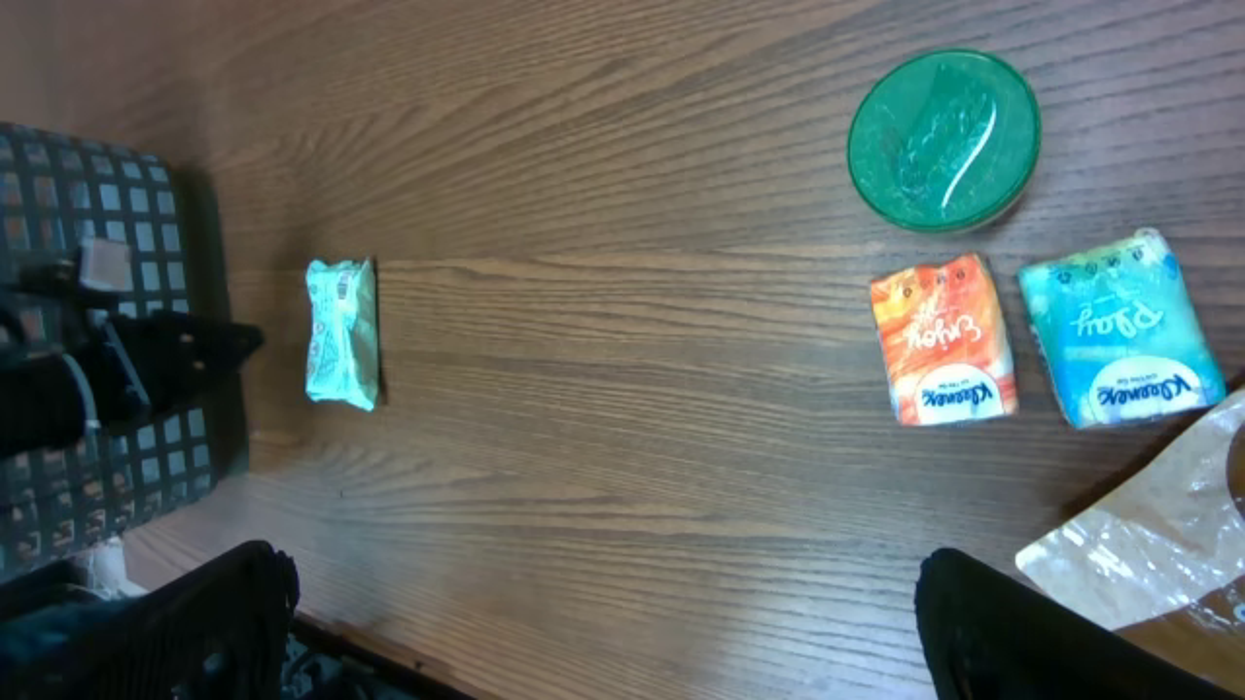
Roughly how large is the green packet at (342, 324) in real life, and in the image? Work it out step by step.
Actual size ≈ 11.4 cm
Endpoints: (342, 263), (342, 399)
Size in pixels = 399 - 263 = 136 px
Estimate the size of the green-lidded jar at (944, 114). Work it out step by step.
Actual size ≈ 6.5 cm
Endpoints: (944, 51), (944, 232)
Size in pixels = 232 - 51 = 181 px
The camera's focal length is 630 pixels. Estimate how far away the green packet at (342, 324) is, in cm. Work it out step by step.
Depth = focal length · actual size / size in pixels = 630 · 11.4 / 136 = 52.8 cm
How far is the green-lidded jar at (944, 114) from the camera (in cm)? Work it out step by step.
Depth = focal length · actual size / size in pixels = 630 · 6.5 / 181 = 22.6 cm
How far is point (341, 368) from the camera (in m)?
0.527
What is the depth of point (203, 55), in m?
0.631
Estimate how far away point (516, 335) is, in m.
0.460
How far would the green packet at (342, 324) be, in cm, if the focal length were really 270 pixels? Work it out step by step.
Depth = focal length · actual size / size in pixels = 270 · 11.4 / 136 = 22.6 cm
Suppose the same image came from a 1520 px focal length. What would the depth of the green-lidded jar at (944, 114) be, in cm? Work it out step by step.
Depth = focal length · actual size / size in pixels = 1520 · 6.5 / 181 = 54.6 cm
